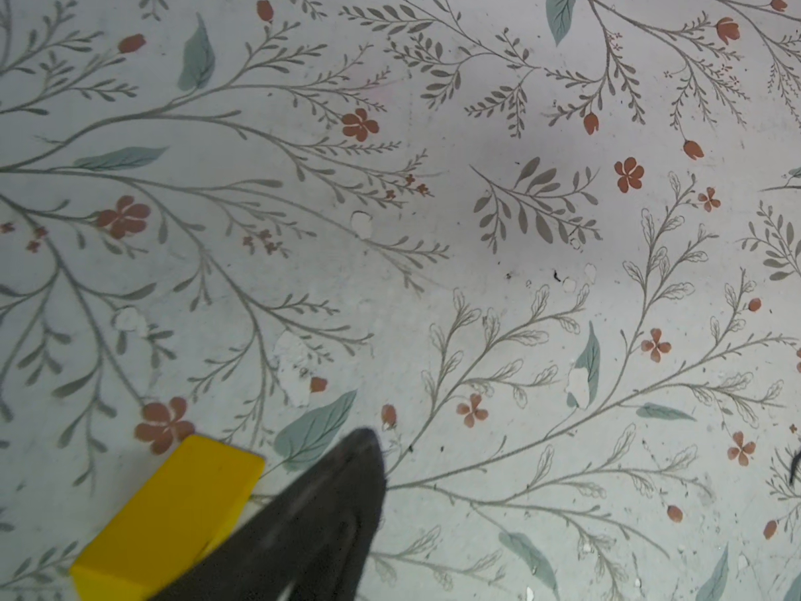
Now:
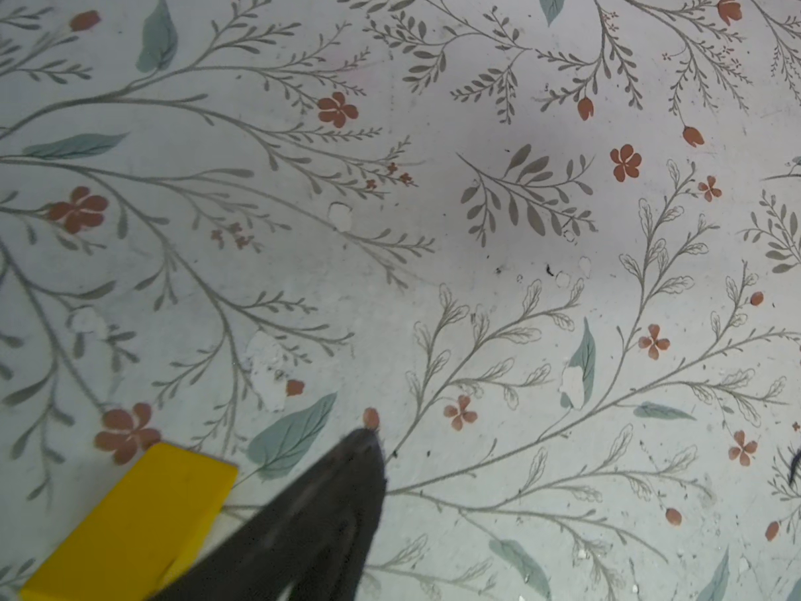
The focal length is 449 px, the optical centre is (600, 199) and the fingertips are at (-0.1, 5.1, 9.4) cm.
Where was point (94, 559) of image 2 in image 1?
[136, 540]
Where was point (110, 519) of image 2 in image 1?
[150, 504]
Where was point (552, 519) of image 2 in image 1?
[558, 513]
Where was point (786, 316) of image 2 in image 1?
[783, 322]
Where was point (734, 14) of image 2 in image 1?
[732, 34]
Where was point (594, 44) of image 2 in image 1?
[599, 62]
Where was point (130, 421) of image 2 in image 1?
[167, 414]
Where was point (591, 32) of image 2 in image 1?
[596, 52]
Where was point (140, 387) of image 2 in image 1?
[176, 382]
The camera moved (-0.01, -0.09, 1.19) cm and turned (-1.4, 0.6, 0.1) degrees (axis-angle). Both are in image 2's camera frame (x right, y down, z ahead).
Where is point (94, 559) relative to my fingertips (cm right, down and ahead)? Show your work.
Same point in image 1: (136, 540)
Lens distortion: small
Without the rotation = (136, 540) rotated by (1.4, -0.6, -0.1) degrees = (135, 527)
Shift in x = 135 - 94 = 41 px
Pixels from centre = 135 - 600 = -465 px
Depth = (focal length × move right - pixels from centre × move ahead) / shift = (449 × (-0.01) - (-465) × 1.19) / 41 = (-4.49 - (-553.35)) / 41 = 548.86 / 41 = 13.4 cm
Right of the camera ≈ -15.2 cm
Down from the camera ≈ 10.2 cm
Offset = (right, down, depth) - fingertips = (-15.2, 10.2, 13.4) - (-0.1, 5.1, 9.4) = (-15.1, 5.1, 4.0) cm
Between the fingers? no
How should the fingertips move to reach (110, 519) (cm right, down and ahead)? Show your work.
Same point in image 1: (150, 504)
Lens distortion: small
Without the rotation = (150, 504) rotated by (1.4, -0.6, -0.1) degrees = (148, 492)
Shift in x = 148 - 110 = 38 px
Pixels from centre = 148 - 600 = -452 px
Depth = (focal length × move right - pixels from centre × move ahead) / shift = (449 × (-0.01) - (-452) × 1.19) / 38 = (-4.49 - (-537.88)) / 38 = 533.39 / 38 = 14.0 cm
Right of the camera ≈ -15.4 cm
Down from the camera ≈ 9.5 cm
Offset = (right, down, depth) - fingertips = (-15.4, 9.5, 14.0) - (-0.1, 5.1, 9.4) = (-15.3, 4.4, 4.6) cm
Between the fingers? no
